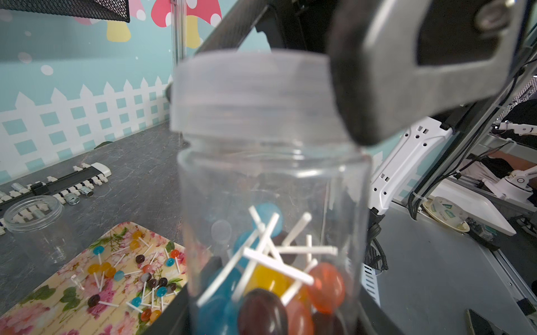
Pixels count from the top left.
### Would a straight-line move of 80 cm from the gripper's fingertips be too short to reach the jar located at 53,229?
No

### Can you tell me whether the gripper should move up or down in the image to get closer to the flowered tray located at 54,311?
Down

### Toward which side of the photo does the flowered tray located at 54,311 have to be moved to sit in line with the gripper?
Right

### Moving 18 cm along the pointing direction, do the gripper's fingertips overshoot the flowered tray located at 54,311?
Yes

